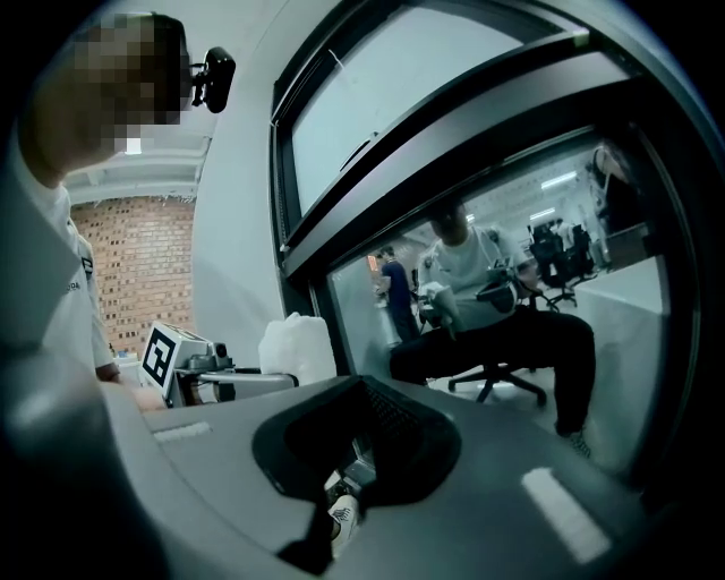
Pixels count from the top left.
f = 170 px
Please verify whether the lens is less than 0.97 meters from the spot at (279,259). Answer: yes
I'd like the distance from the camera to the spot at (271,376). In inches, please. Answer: Approximately 5.4 inches.
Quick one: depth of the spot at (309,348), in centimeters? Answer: Maybe 16.6 centimeters.
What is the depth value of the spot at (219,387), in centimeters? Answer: 11.7 centimeters, roughly.
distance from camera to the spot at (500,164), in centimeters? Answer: Somewhere near 23.9 centimeters.
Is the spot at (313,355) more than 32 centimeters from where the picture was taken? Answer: no
